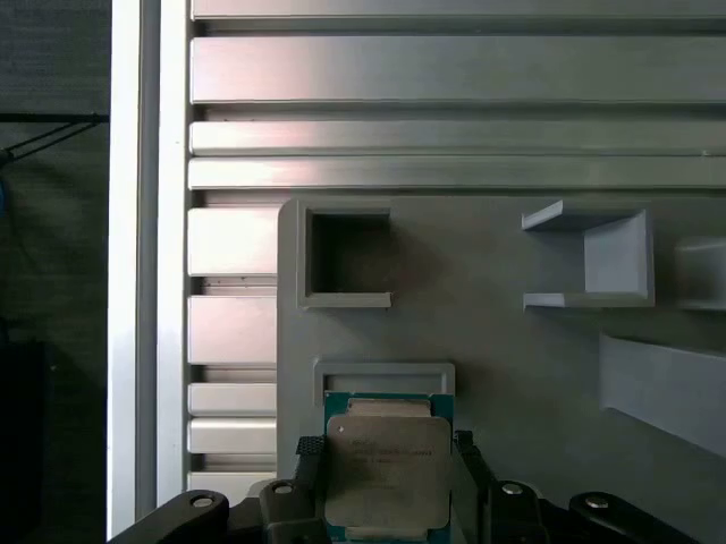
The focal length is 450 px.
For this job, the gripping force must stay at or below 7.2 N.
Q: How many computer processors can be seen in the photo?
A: Just one
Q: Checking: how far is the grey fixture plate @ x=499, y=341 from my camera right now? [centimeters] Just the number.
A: 19.6
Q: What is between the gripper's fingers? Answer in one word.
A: Processor
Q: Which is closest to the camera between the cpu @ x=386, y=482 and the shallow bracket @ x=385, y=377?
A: cpu
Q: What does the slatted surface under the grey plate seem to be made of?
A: Bare metal, probably aluminium
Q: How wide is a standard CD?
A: A standard CD is 12 centimetres across.
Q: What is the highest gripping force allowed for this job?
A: 7.2 N
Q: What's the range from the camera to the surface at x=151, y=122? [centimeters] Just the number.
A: 20.8
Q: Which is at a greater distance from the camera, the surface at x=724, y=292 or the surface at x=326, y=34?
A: surface at x=326, y=34
